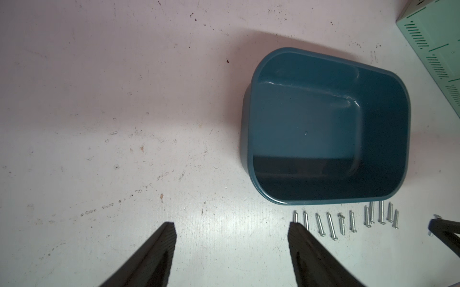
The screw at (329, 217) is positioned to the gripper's right.
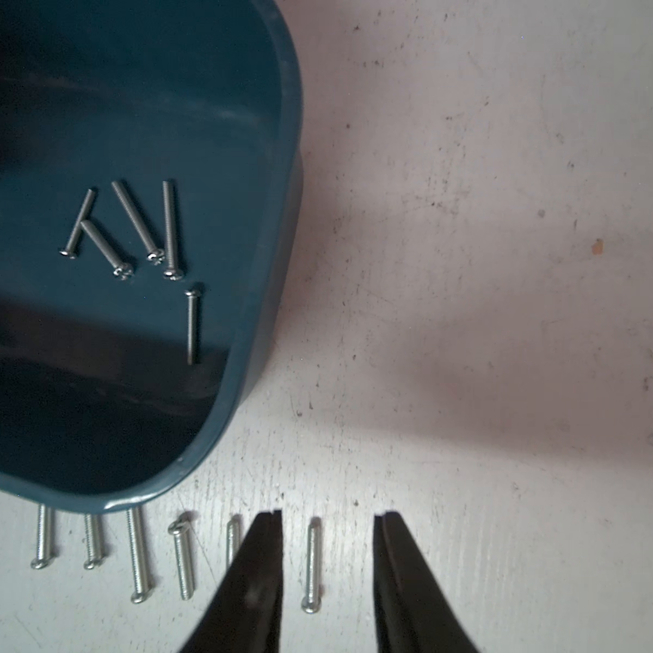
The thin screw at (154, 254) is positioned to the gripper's left.
